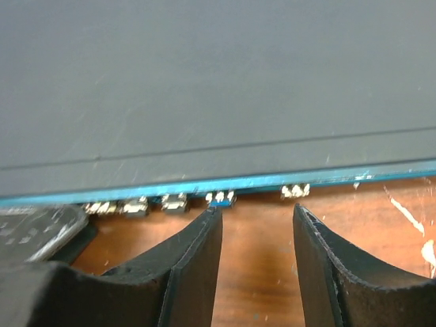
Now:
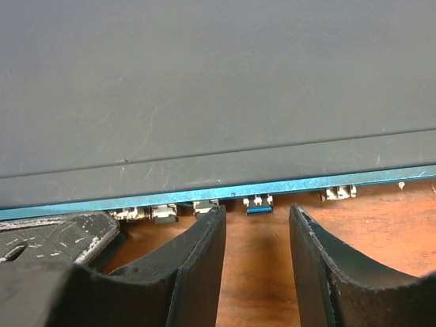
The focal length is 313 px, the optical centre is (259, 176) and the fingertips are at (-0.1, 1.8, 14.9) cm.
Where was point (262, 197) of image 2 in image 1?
[224, 193]
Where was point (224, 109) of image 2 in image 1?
[190, 112]
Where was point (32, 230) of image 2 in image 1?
[4, 218]
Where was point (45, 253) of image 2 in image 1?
[14, 241]
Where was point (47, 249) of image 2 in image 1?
[16, 237]
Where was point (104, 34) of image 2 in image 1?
[83, 42]
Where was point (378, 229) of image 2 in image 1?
[334, 224]
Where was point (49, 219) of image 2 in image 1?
[20, 210]
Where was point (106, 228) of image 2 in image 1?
[74, 219]
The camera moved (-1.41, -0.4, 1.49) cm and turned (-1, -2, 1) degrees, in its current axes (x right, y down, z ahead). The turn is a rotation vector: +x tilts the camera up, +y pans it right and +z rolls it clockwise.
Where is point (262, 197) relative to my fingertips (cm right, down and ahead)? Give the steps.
Same point in image 1: (224, 193)
Lens distortion: small
With the camera's turn undone = (224, 193) rotated by (1, 2, -1) degrees = (235, 188)
Disparity in x = 235 - 262 = -27 px
Pixels from centre = 235 - 259 = -24 px
Depth = (focal length × move right - pixels from centre × move ahead) / disparity = (313 × (-1.41) - (-24) × 1.49) / (-27) = (-441.33 - (-35.76)) / (-27) = -405.57 / (-27) = 15.0 cm
Right of the camera = (x - centre x) × depth / focal length = (262 - 259) × 15.0 / 313 = 0.1 cm
Down from the camera = (y - centre y) × depth / focal length = (197 - 176) × 15.0 / 313 = 1.0 cm
Offset = (right, down, depth) - fingertips = (0.1, 1.0, 15.0) - (-0.1, 1.8, 14.9) = (0.2, -0.8, 0.1) cm
Between the fingers? maybe
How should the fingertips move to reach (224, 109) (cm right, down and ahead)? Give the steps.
Same point in image 1: (190, 112)
Lens distortion: small
With the camera's turn undone = (190, 112) rotated by (1, 2, -1) degrees = (200, 108)
Disparity in x = 200 - 224 = -24 px
Pixels from centre = 200 - 259 = -59 px
Depth = (focal length × move right - pixels from centre × move ahead) / disparity = (313 × (-1.41) - (-59) × 1.49) / (-24) = (-441.33 - (-87.91)) / (-24) = -353.42 / (-24) = 14.7 cm
Right of the camera = (x - centre x) × depth / focal length = (224 - 259) × 14.7 / 313 = -1.6 cm
Down from the camera = (y - centre y) × depth / focal length = (109 - 176) × 14.7 / 313 = -3.1 cm
Offset = (right, down, depth) - fingertips = (-1.6, -3.1, 14.7) - (-0.1, 1.8, 14.9) = (-1.5, -4.9, -0.2) cm
Between the fingers? no
